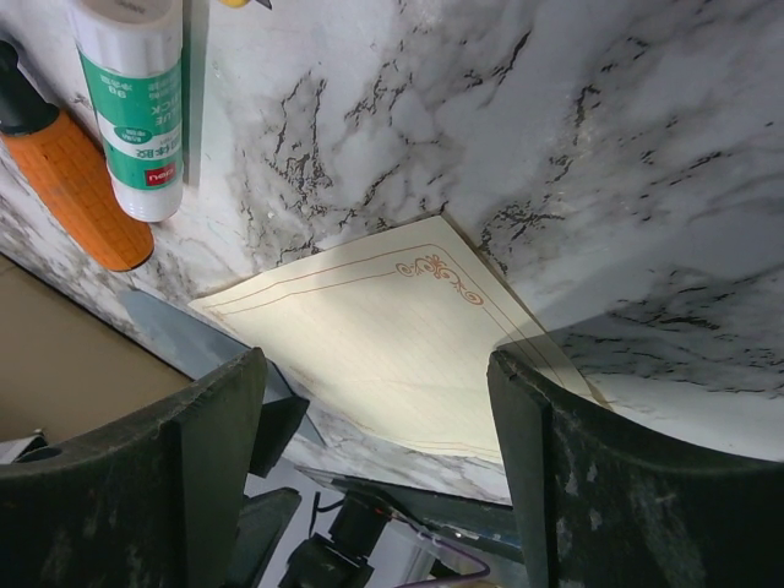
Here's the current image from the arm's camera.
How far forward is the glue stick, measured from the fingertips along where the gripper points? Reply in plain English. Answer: About 0.4 inches, forward only.
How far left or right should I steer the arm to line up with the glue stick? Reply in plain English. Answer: About 1.7 inches left.
